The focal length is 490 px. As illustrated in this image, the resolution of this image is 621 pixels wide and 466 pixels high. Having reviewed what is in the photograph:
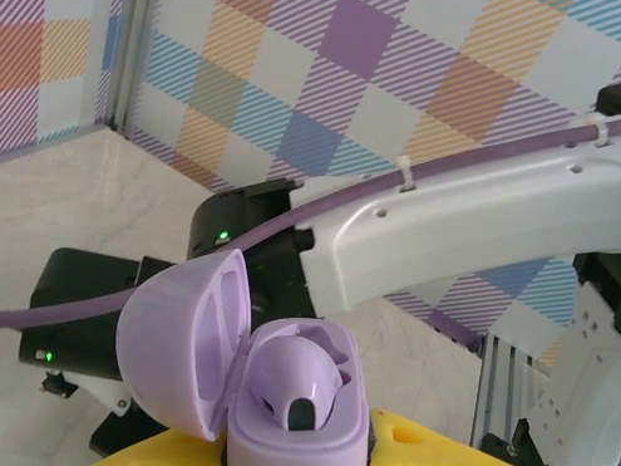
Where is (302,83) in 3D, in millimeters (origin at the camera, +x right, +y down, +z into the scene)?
(-12, -223, 751)

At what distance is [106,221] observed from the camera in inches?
25.29

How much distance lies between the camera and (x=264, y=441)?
6.0cm

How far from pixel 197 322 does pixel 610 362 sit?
13.61 inches

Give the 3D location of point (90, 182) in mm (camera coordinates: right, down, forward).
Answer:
(-313, -71, 694)

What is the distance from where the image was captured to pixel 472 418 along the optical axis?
625 mm

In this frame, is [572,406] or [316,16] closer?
[572,406]

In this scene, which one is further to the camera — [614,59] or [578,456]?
[614,59]

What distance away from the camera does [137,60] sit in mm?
821

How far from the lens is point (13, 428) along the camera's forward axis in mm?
396

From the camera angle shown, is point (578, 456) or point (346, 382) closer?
point (346, 382)

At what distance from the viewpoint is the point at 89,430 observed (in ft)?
1.381

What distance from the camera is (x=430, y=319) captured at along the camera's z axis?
0.826 meters

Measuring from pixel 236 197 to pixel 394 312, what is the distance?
0.519 metres

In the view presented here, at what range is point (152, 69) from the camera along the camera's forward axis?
2.741 feet

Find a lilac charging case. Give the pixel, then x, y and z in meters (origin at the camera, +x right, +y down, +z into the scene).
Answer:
(291,457), at (-0.002, 0.028, 0.059)

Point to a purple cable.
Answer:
(89, 307)

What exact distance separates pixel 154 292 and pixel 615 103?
27.8 centimetres

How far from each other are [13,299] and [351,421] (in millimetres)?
533
